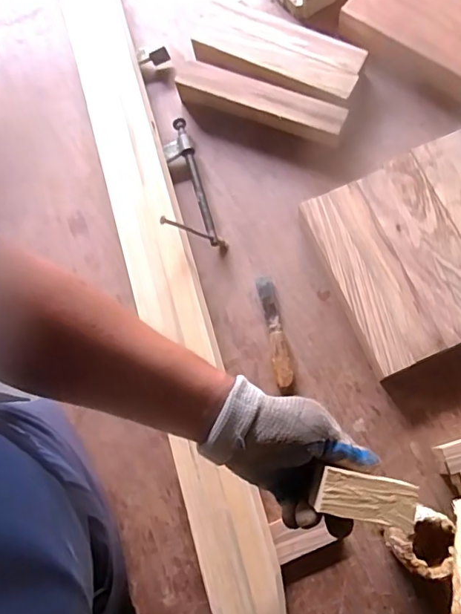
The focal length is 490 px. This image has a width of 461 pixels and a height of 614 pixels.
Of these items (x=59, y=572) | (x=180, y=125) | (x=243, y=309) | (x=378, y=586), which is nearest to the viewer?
(x=59, y=572)

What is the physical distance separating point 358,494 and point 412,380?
0.842 ft

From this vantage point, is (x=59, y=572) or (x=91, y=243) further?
(x=91, y=243)

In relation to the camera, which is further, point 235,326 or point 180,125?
point 180,125

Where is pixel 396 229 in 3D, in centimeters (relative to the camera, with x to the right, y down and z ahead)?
(21.9, -10.0, 61.8)

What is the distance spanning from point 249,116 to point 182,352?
0.45m

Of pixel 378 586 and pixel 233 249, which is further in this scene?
pixel 233 249

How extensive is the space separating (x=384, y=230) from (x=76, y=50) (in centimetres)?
58.2

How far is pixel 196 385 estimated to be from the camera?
392mm

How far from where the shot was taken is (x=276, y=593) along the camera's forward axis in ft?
1.68

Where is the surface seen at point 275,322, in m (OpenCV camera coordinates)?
(0.062, 0.022, 0.633)

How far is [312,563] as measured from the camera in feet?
1.82

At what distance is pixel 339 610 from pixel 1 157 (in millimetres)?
782

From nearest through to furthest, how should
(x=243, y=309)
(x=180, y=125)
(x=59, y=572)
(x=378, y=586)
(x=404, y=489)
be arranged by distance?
(x=59, y=572) < (x=404, y=489) < (x=378, y=586) < (x=243, y=309) < (x=180, y=125)

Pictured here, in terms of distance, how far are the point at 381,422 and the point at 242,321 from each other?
0.732ft

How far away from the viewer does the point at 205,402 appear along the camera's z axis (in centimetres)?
39.3

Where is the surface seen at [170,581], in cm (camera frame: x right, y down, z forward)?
(-6.7, 32.1, 55.8)

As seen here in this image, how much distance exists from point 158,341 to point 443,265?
1.280 feet

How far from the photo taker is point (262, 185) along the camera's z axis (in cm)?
71.3

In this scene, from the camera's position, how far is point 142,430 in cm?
61.7

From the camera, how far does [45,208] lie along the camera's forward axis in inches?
29.11

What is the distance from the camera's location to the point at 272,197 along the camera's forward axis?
27.82 inches

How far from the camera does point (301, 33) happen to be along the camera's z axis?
72.3 cm
